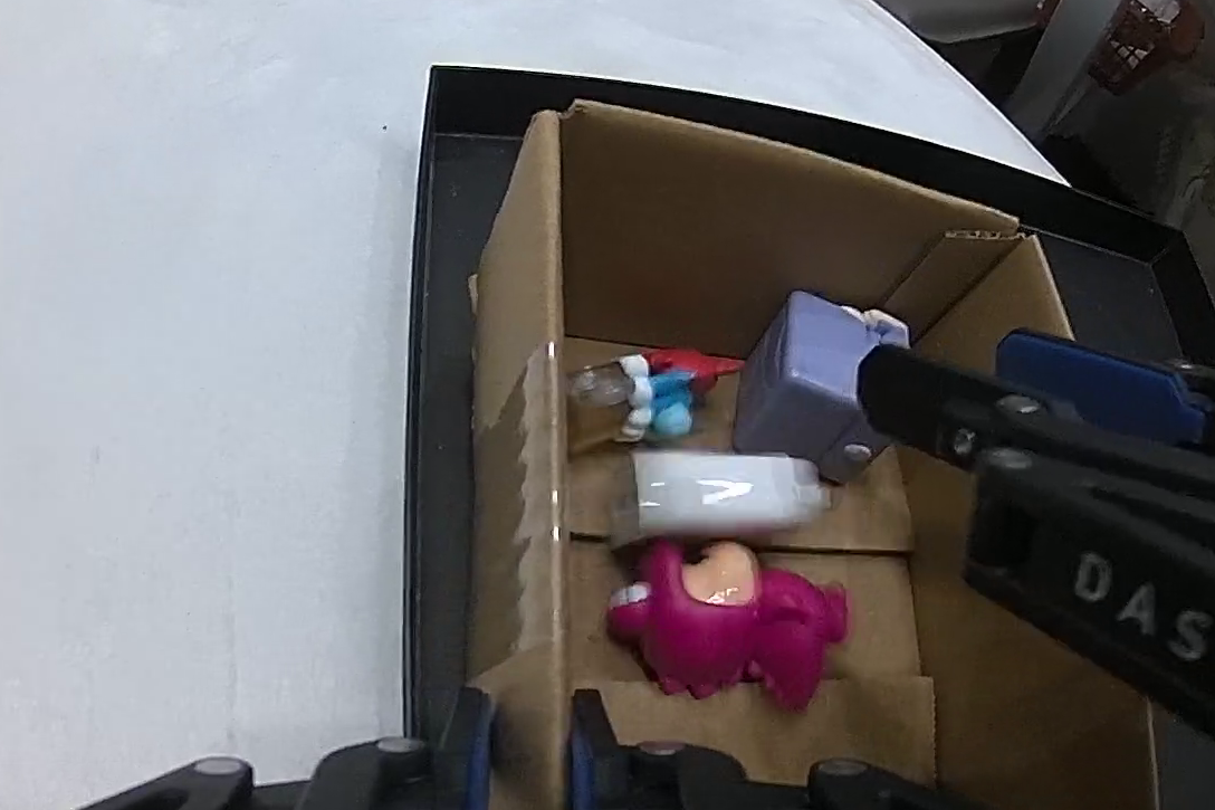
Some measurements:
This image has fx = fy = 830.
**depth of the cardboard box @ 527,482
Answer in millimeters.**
Maybe 155 mm.

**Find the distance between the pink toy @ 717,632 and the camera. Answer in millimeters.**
About 213 mm.

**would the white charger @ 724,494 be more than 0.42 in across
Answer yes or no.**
yes

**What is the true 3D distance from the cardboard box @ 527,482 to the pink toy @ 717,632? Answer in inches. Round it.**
It's about 3 in.

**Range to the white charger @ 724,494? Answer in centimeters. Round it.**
Looks like 22 cm.

